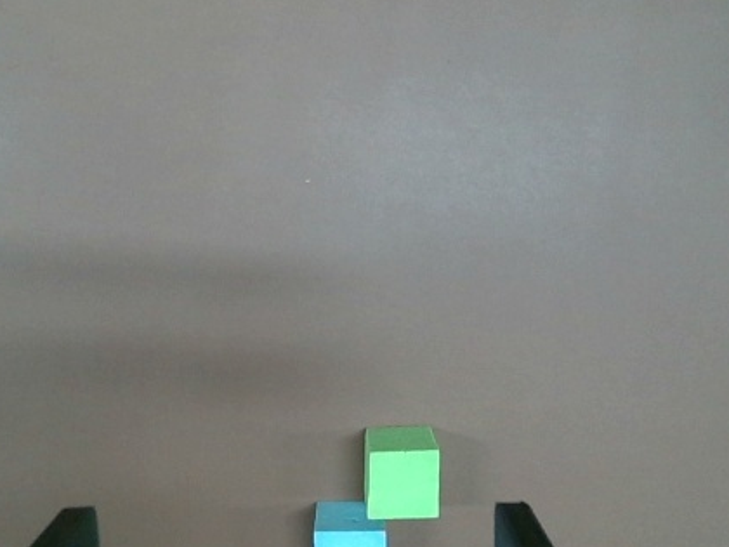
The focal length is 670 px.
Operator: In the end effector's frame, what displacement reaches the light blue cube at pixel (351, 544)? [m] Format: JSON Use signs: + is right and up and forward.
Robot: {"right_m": 0.022, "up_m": -0.219, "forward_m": 0.379}
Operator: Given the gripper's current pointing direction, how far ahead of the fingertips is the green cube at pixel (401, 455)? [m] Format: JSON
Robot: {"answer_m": 0.379}
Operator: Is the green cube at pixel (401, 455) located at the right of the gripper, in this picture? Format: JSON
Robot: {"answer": true}
